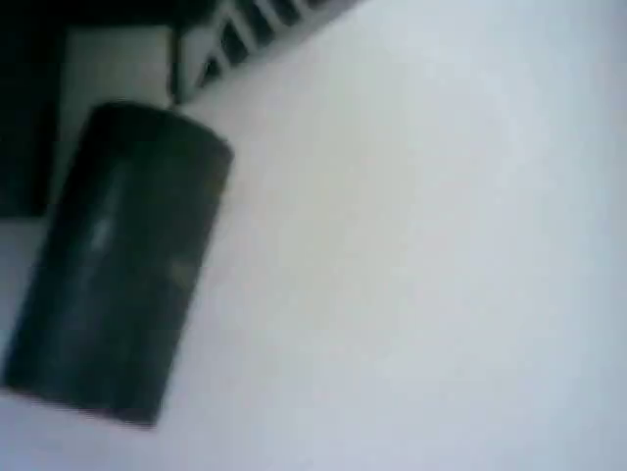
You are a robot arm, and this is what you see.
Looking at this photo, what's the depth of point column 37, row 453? approx. 19.5 cm
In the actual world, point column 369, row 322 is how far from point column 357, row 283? approx. 1.4 cm
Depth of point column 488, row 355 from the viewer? approx. 14.7 cm
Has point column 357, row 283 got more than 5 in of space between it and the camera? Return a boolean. true
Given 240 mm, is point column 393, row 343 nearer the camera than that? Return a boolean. true
